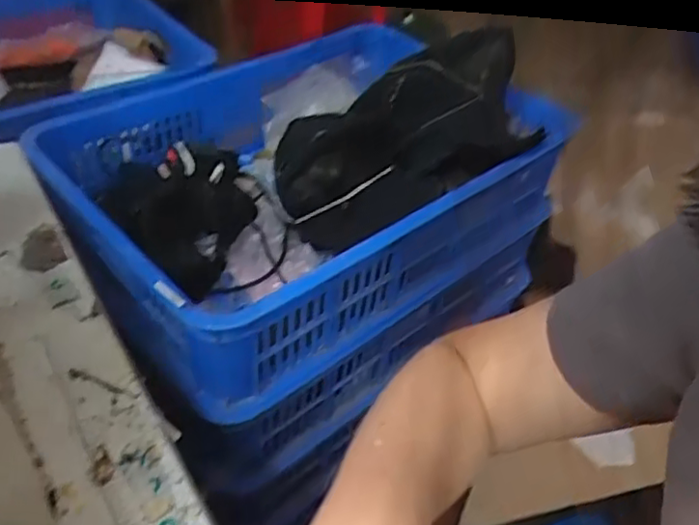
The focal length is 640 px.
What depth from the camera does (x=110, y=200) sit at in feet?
2.47

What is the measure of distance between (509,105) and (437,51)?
0.11m

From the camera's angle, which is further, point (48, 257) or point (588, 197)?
point (588, 197)

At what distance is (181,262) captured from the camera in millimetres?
797

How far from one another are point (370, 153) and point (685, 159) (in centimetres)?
145.9

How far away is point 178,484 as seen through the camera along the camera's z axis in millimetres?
455

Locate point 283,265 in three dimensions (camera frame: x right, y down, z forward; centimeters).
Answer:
(-8.1, 0.4, 79.0)

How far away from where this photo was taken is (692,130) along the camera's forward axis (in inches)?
71.83

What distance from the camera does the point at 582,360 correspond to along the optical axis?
1.063 feet

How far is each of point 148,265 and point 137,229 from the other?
0.21m

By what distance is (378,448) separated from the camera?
295mm

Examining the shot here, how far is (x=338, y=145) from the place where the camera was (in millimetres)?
671

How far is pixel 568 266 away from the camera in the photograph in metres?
1.47

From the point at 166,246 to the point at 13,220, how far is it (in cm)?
18.0

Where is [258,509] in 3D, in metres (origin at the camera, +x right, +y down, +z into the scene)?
(-0.110, 0.298, 0.778)

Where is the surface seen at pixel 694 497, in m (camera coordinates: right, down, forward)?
(0.147, 0.100, 0.274)

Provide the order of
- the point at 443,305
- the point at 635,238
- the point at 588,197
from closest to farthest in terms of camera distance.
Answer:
the point at 443,305 < the point at 588,197 < the point at 635,238

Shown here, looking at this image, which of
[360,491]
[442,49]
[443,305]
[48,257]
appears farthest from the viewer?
[443,305]

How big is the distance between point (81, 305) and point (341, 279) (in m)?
0.23

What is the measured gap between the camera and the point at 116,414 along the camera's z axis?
0.49 meters

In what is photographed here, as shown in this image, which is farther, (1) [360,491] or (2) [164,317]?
(2) [164,317]

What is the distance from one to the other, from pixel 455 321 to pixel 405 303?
0.488 ft
